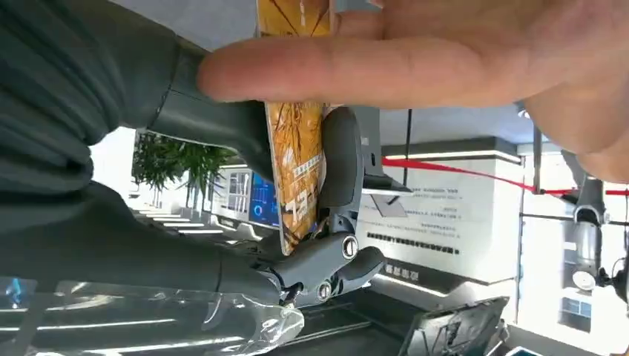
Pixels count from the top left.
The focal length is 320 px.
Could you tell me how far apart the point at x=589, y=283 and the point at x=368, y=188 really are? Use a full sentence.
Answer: The Euclidean distance from the point at x=589, y=283 to the point at x=368, y=188 measures 1.192 m.
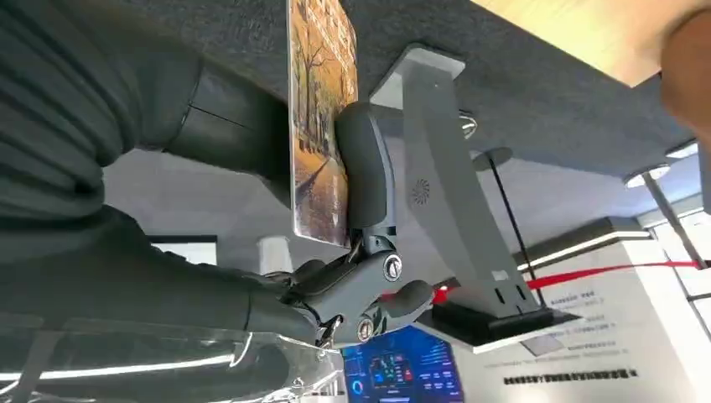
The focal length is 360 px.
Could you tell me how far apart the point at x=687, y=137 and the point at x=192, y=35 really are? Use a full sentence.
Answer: The Euclidean distance from the point at x=687, y=137 to the point at x=192, y=35 measures 3.489 m.
